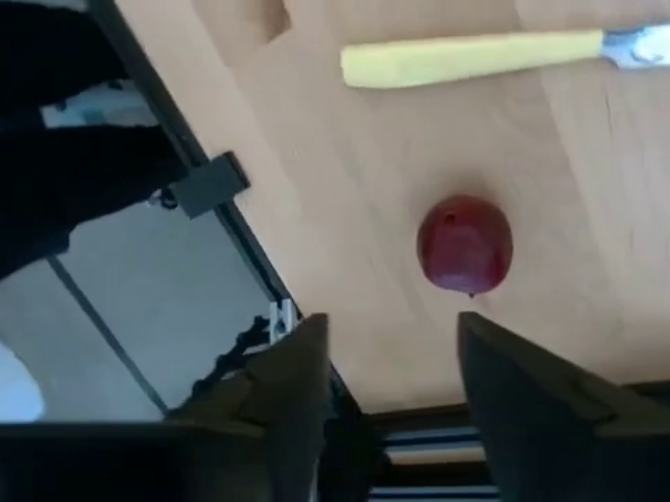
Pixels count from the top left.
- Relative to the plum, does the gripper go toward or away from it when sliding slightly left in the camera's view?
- away from
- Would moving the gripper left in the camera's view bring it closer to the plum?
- no
